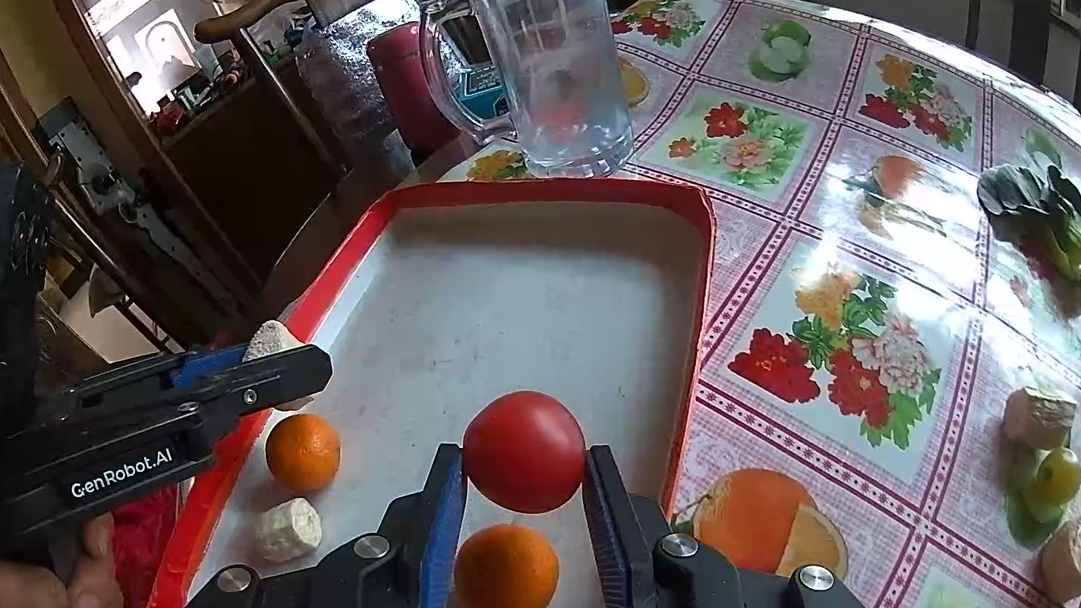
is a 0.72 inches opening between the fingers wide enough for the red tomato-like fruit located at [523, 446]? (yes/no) No.
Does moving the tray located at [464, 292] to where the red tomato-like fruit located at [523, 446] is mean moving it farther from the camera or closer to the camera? closer
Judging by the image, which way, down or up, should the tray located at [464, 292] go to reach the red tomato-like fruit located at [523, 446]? down
